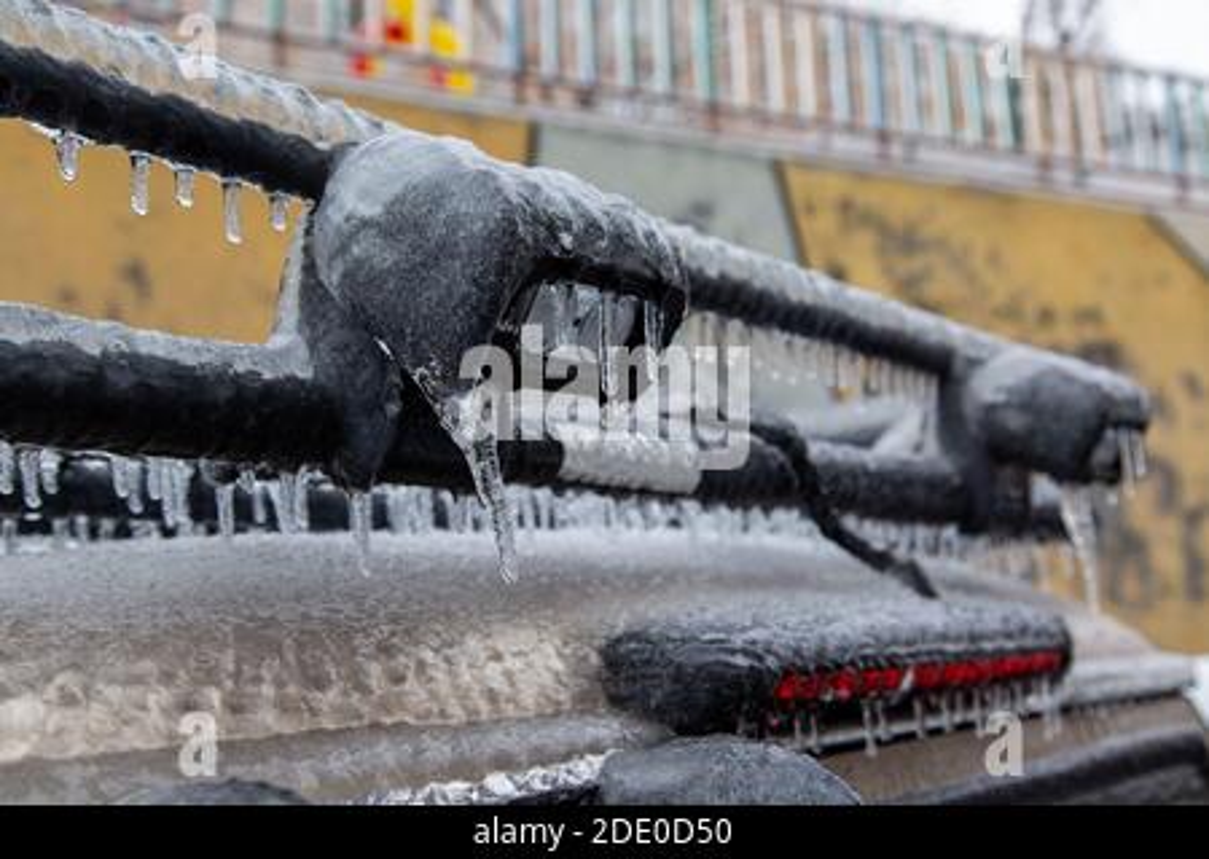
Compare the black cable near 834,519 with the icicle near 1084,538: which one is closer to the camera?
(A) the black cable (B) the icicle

(A) the black cable

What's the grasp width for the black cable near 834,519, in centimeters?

1.4 centimeters

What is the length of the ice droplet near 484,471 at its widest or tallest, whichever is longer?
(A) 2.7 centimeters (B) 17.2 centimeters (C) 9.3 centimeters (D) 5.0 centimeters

(C) 9.3 centimeters

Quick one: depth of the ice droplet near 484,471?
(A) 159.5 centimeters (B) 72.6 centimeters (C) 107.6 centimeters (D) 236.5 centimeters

(C) 107.6 centimeters

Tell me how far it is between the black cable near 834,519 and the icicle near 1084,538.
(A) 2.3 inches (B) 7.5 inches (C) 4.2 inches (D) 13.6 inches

(D) 13.6 inches

